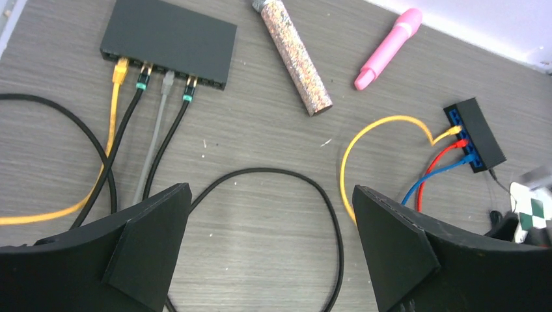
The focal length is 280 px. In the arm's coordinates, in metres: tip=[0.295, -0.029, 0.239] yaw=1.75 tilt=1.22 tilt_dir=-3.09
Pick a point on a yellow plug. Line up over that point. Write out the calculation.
Yellow plug: at (121, 67)
Going straight down, the gripper lands at: (212, 226)
Gap right in the picture ≈ -0.130 m
Gap up in the picture ≈ 0.187 m
Picture right, in the arm's axes = (cos(yaw), sin(yaw)) = (cos(1.75), sin(1.75)) = (-0.178, 0.984)
Picture up, in the arm's axes = (-sin(yaw), cos(yaw)) = (-0.984, -0.178)
Move = gap right × picture right + gap up × picture up = -0.130 × (-0.178, 0.984) + 0.187 × (-0.984, -0.178) = (-0.161, -0.161) m
New position = tip + move = (0.295, -0.029) + (-0.161, -0.161) = (0.134, -0.190) m
Length of the move = √((-0.161)² + (-0.161)²) = 0.228 m
Already lined up (within 0.02 m)? 0.228 ≥ 0.02, so no
